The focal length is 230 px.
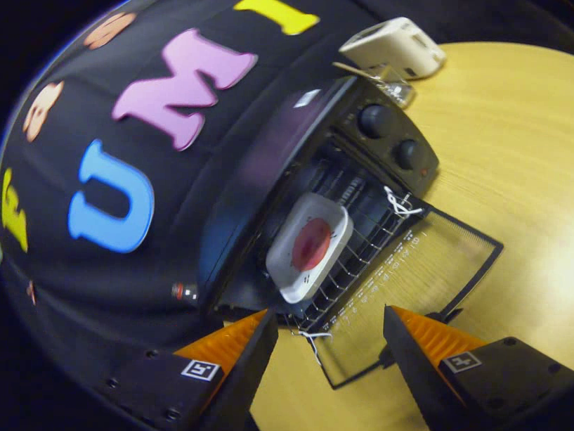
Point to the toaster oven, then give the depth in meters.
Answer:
[267, 166], 0.227 meters

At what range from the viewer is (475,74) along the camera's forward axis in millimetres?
228

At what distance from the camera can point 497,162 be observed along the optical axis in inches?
7.20

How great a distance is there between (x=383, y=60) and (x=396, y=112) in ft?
1.063

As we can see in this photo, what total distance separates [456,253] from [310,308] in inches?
8.43

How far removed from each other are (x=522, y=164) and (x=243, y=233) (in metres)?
0.321

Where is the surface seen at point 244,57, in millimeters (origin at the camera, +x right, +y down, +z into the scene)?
(-149, -502, 490)

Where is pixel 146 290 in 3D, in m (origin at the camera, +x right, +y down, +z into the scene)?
(-0.503, 0.287, 0.649)

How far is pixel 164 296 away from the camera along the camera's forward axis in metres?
0.676

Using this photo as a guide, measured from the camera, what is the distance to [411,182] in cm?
22.4

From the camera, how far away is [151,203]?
577 millimetres

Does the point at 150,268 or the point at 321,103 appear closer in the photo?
the point at 321,103

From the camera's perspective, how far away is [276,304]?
312 millimetres

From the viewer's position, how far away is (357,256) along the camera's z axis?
278 mm

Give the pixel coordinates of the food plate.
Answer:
(309, 247)

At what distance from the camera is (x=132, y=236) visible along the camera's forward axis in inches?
23.14

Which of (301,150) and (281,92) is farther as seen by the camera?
(281,92)

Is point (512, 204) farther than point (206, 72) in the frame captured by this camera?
No

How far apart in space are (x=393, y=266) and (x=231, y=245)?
198 millimetres
